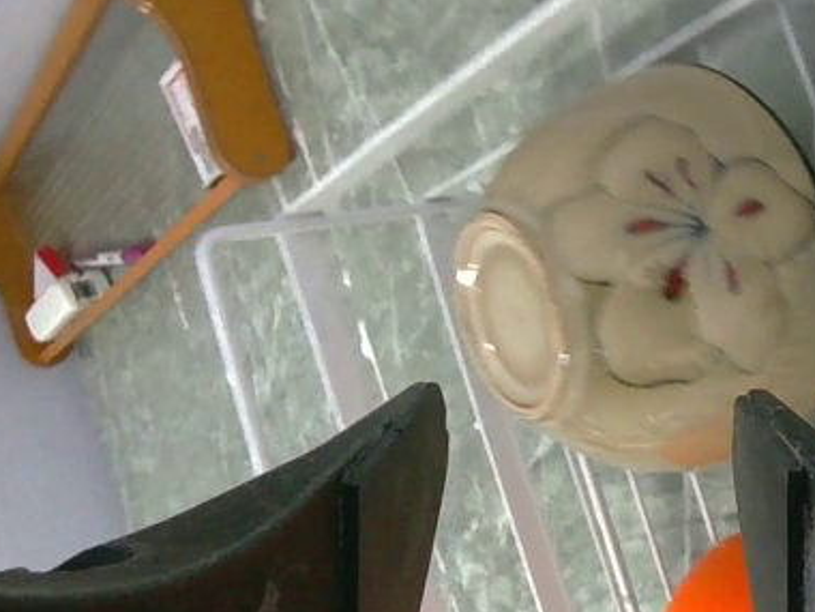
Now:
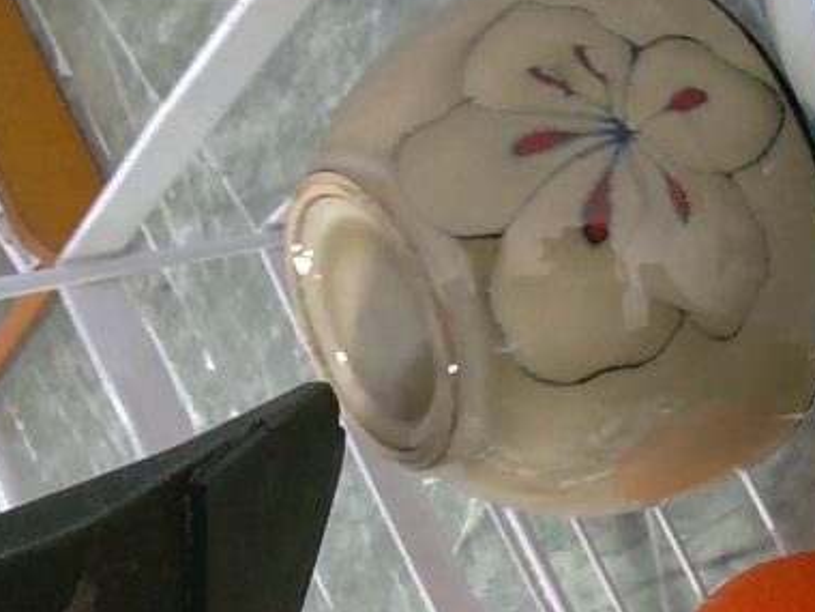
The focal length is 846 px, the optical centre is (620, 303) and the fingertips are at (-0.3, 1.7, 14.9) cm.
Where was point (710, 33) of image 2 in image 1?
[776, 157]
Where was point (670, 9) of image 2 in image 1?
[751, 133]
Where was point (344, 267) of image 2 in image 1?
[496, 273]
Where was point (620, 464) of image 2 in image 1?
[668, 439]
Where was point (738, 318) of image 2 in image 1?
[760, 361]
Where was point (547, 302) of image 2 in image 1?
[632, 332]
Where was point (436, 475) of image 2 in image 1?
[537, 424]
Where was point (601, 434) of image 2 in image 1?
[658, 417]
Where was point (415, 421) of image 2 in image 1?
[531, 387]
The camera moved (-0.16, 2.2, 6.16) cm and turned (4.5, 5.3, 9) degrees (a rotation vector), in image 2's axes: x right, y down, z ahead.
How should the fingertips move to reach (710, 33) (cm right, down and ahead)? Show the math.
Match in image 1: (776, 157)
Lens distortion: small
Corrected for the turn = (776, 157) rotated by (-4.5, -5.3, -9) degrees = (676, 210)
Shift in y = 210 - 33 = 177 px
Pixels from centre = 210 - 303 = -93 px
Depth = (focal length * move down - pixels from centre * move ahead) / shift = (846 * 2.2 - (-93) * 6.16) / 177 = (1861.2 - (-572.88)) / 177 = 2434.08 / 177 = 13.8 cm
Right of the camera = (x - centre x) * depth / focal length = (710 - 620) * 13.8 / 846 = 1.5 cm
Down from the camera = (y - centre y) * depth / focal length = (33 - 303) * 13.8 / 846 = -4.4 cm
Offset = (right, down, depth) - fingertips = (1.5, -4.4, 13.8) - (-0.3, 1.7, 14.9) = (1.8, -6.1, -1.1) cm
Would the fingertips close on that exact spot? no
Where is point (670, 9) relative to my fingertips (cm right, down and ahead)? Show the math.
Match in image 1: (751, 133)
Lens distortion: small
Corrected for the turn = (751, 133) rotated by (-4.5, -5.3, -9) degrees = (649, 190)
Shift in y = 190 - 9 = 181 px
Pixels from centre = 190 - 303 = -113 px
Depth = (focal length * move down - pixels from centre * move ahead) / shift = (846 * 2.2 - (-113) * 6.16) / 181 = (1861.2 - (-696.08)) / 181 = 2557.28 / 181 = 14.1 cm
Right of the camera = (x - centre x) * depth / focal length = (670 - 620) * 14.1 / 846 = 0.8 cm
Down from the camera = (y - centre y) * depth / focal length = (9 - 303) * 14.1 / 846 = -4.9 cm
Offset = (right, down, depth) - fingertips = (0.8, -4.9, 14.1) - (-0.3, 1.7, 14.9) = (1.1, -6.6, -0.8) cm
Would the fingertips close on that exact spot? no
